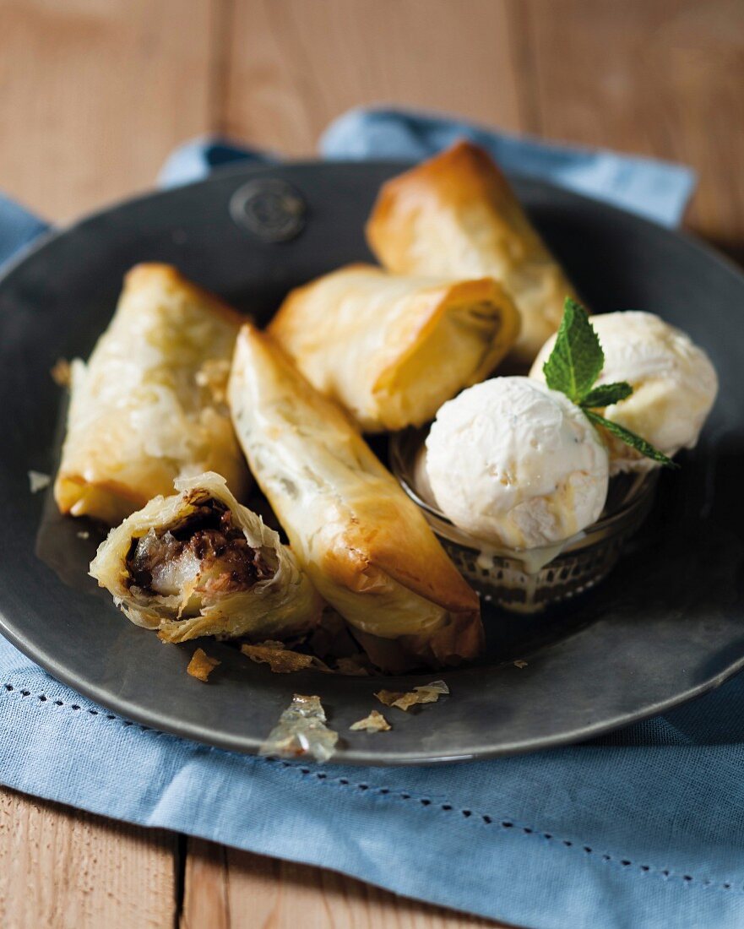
Operator: Edge to edge, how wide is the vanilla ice cream at 652,383 in meters? Just the number.
Robot: 0.043
Operator: The mint sprig vs the pastry crumb at 279,657: which is larger in real life?
Robot: mint sprig
Operator: Can the hand, opened 0.03 m, get around the scoop of ice cream at 515,464?
Robot: No
Operator: What's the minimum gripper opening that fits around the glass bowl in meters? Just the number.
Robot: 0.066
Operator: Where along the depth axis is the crispy filo pastry at 349,516, counting from the camera in meters? Just the number.
Robot: 0.471
Operator: I'm curious how long the crispy filo pastry at 349,516 is. [meters] Just the number.
Robot: 0.106
